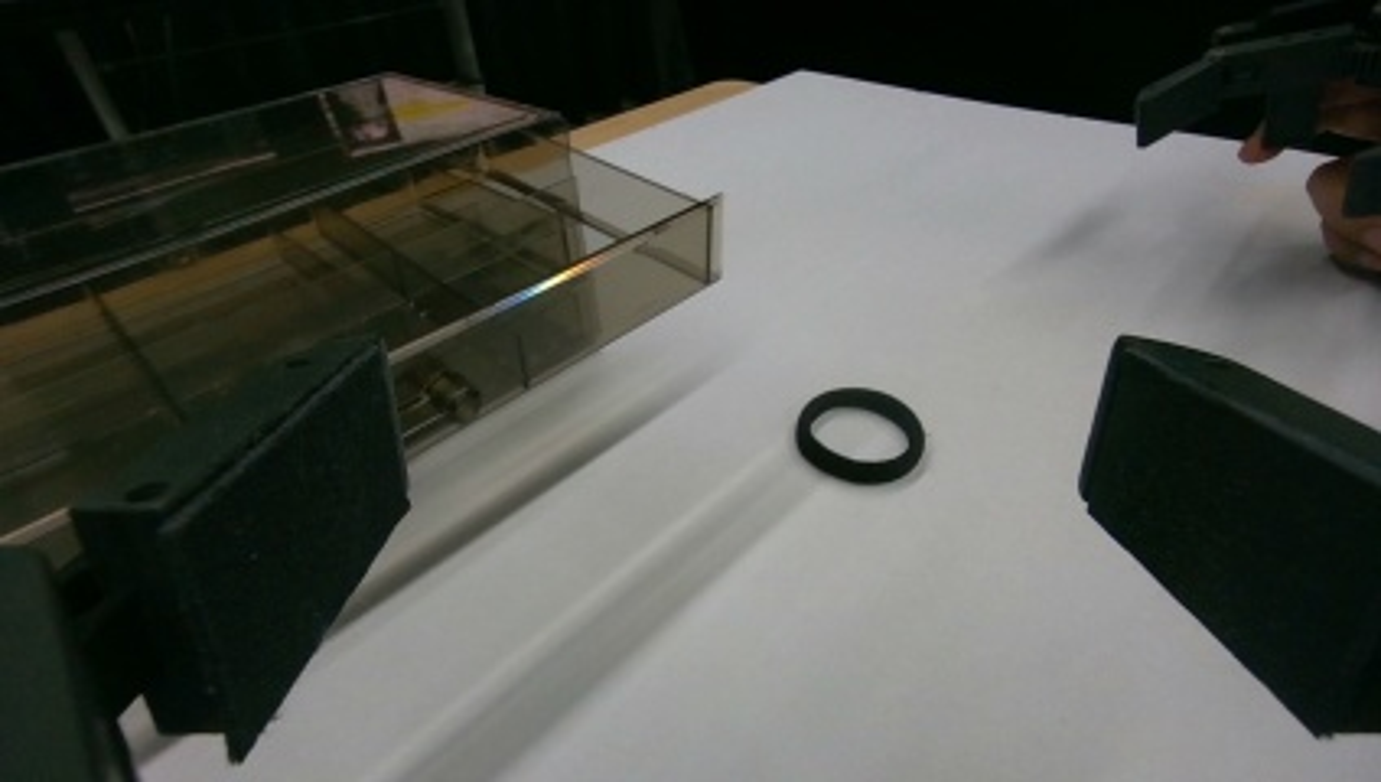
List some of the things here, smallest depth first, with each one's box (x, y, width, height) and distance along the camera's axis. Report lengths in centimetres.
clear plastic organizer box: [0, 75, 720, 466]; 19.6 cm
black rubber ring: [795, 388, 130, 97]; 24.8 cm

